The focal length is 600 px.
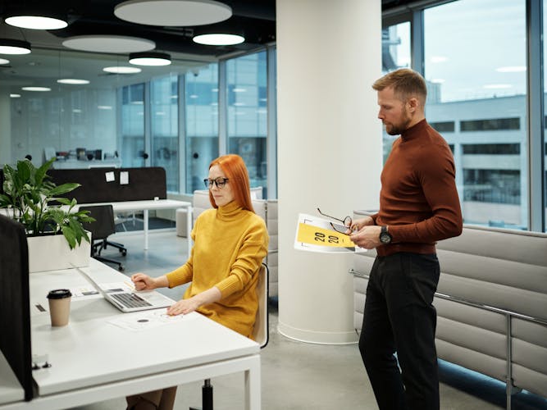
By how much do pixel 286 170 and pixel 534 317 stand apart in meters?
2.00

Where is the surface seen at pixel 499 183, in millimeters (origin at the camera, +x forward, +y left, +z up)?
(5557, -2080, 201)

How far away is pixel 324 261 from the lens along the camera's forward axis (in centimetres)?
409

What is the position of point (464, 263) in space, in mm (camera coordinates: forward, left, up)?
(3053, -969, -297)

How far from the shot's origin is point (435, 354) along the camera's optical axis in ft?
7.39

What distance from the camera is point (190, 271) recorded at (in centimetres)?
267

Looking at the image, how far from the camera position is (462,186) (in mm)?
5877

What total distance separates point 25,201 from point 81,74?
23.0ft

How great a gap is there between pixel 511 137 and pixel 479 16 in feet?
3.90

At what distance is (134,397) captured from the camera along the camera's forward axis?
7.30 feet

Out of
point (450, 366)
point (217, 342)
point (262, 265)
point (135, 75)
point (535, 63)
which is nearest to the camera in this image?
point (217, 342)

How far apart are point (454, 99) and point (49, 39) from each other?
6.03 metres

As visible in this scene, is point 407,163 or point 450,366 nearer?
point 407,163

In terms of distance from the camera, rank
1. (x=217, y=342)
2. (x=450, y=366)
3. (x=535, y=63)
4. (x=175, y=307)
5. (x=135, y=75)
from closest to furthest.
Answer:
(x=217, y=342) → (x=175, y=307) → (x=450, y=366) → (x=535, y=63) → (x=135, y=75)

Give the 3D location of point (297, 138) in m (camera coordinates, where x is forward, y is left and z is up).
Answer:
(4.14, -0.16, 0.46)

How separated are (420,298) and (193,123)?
28.6 ft

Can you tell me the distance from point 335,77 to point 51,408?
3079mm

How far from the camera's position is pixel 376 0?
164 inches

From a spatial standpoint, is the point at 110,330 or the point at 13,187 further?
the point at 13,187

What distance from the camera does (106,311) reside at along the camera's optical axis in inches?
84.6

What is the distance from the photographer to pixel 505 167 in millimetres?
5480

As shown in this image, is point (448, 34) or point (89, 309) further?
point (448, 34)

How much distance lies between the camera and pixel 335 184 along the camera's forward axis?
13.3 ft
